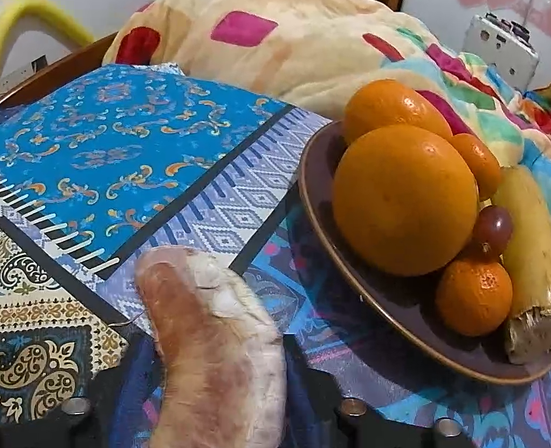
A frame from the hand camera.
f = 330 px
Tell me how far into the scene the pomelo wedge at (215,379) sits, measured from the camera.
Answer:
Approx. 9.2 centimetres
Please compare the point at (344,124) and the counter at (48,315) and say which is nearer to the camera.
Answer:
The counter at (48,315)
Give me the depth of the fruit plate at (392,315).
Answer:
Approx. 11.7 centimetres
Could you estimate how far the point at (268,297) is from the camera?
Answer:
Approx. 13.7 centimetres
